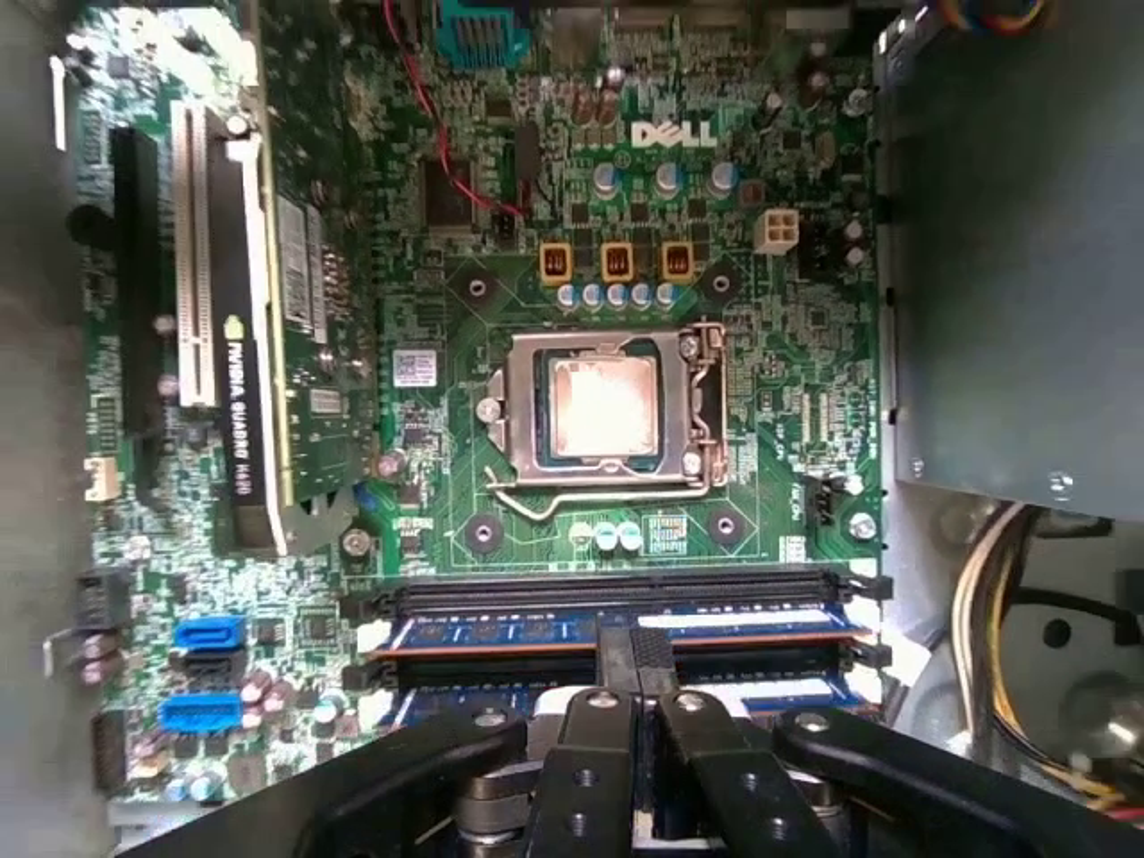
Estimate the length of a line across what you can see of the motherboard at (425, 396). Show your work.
Actual span ≈ 24.4 cm
Edges: (89, 405), (879, 385)
Span in pixels = √((879 - 89)² + (405 - 385)²) = 790 px
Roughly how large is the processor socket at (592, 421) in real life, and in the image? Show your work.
Actual span ≈ 7.2 cm
Edges: (489, 428), (725, 414)
Span in pixels = √((725 - 489)² + (428 - 414)²) = 236 px
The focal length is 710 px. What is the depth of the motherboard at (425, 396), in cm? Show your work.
Depth = focal length × actual span / span in pixels = 710 × 24.4 / 790 = 21.9 cm
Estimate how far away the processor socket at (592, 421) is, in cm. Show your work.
Depth = focal length × actual span / span in pixels = 710 × 7.2 / 236 = 21.7 cm
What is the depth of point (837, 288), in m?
0.220
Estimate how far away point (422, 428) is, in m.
0.216
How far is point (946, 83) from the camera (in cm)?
19.5
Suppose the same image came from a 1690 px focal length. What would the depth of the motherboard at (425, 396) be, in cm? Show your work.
Depth = focal length × actual span / span in pixels = 1690 × 24.4 / 790 = 52.2 cm
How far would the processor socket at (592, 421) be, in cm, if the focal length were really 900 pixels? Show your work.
Depth = focal length × actual span / span in pixels = 900 × 7.2 / 236 = 27.5 cm
